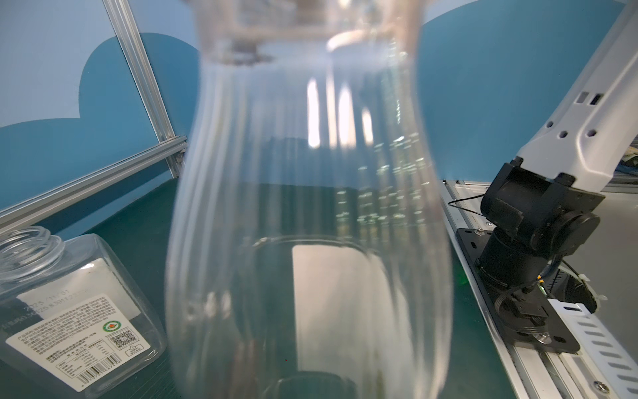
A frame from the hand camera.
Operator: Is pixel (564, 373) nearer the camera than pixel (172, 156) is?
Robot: Yes
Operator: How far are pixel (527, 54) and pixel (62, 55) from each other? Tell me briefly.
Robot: The distance is about 823 mm.
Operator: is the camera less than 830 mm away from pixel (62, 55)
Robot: Yes
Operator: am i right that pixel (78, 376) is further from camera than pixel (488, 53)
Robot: No
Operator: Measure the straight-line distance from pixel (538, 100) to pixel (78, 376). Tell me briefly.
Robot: About 742 mm.
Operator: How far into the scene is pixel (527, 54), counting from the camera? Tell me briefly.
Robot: 398 mm from the camera.
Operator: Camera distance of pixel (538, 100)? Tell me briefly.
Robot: The depth is 428 mm.
